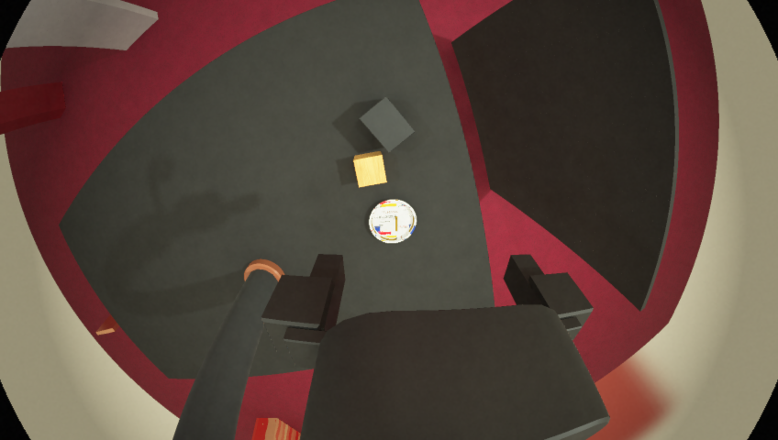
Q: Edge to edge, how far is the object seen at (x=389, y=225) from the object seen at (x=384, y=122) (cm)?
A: 8.8
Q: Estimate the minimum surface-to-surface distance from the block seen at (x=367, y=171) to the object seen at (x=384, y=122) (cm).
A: 1.0
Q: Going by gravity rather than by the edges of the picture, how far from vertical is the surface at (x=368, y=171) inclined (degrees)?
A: 90
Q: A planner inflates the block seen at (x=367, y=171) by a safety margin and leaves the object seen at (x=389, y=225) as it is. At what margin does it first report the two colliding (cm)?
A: 4.0
